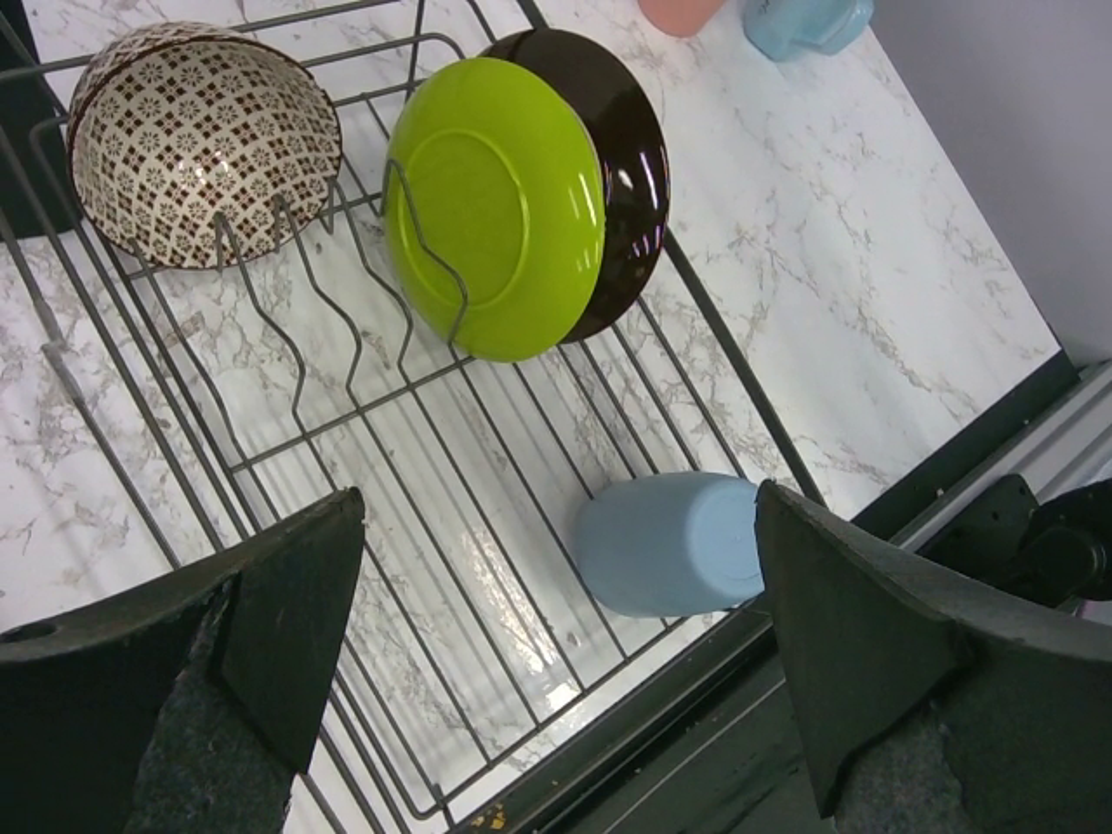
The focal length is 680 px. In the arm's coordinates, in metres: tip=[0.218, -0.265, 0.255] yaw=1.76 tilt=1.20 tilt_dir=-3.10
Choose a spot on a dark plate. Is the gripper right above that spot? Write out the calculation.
Dark plate: pixel (577, 68)
Where the gripper would land: (408, 577)
Gap right in the picture ≈ 0.045 m
Gap up in the picture ≈ 0.223 m
Picture right, in the arm's axes = (cos(yaw), sin(yaw)) = (cos(1.76), sin(1.76)) = (-0.188, 0.982)
Picture up, in the arm's axes = (-sin(yaw), cos(yaw)) = (-0.982, -0.188)
Move = gap right × picture right + gap up × picture up = 0.045 × (-0.188, 0.982) + 0.223 × (-0.982, -0.188) = (-0.227, 0.002) m
Target = tip + move = (0.218, -0.265) + (-0.227, 0.002) = (-0.009, -0.263) m
Length of the move = √((-0.227)² + 0.002²) = 0.227 m
Lined up (within 0.02 m)? 0.227 ≥ 0.02, so no
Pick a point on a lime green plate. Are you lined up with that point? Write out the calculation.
Lime green plate: pixel (496, 157)
Where the gripper would land: (408, 577)
Gap right in the picture ≈ 0.013 m
Gap up in the picture ≈ 0.183 m
Picture right, in the arm's axes = (cos(yaw), sin(yaw)) = (cos(1.76), sin(1.76)) = (-0.188, 0.982)
Picture up, in the arm's axes = (-sin(yaw), cos(yaw)) = (-0.982, -0.188)
Move = gap right × picture right + gap up × picture up = 0.013 × (-0.188, 0.982) + 0.183 × (-0.982, -0.188) = (-0.182, -0.022) m
Target = tip + move = (0.218, -0.265) + (-0.182, -0.022) = (0.036, -0.287) m
Length of the move = √((-0.182)² + (-0.022)²) = 0.183 m
Lined up (within 0.02 m)? 0.183 ≥ 0.02, so no
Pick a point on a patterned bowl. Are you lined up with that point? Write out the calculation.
Patterned bowl: pixel (198, 122)
Where the gripper would land: (408, 577)
Gap right in the picture ≈ -0.123 m
Gap up in the picture ≈ 0.212 m
Picture right, in the arm's axes = (cos(yaw), sin(yaw)) = (cos(1.76), sin(1.76)) = (-0.188, 0.982)
Picture up, in the arm's axes = (-sin(yaw), cos(yaw)) = (-0.982, -0.188)
Move = gap right × picture right + gap up × picture up = -0.123 × (-0.188, 0.982) + 0.212 × (-0.982, -0.188) = (-0.185, -0.161) m
Target = tip + move = (0.218, -0.265) + (-0.185, -0.161) = (0.033, -0.426) m
Length of the move = √((-0.185)² + (-0.161)²) = 0.245 m
Lined up (within 0.02 m)? 0.245 ≥ 0.02, so no
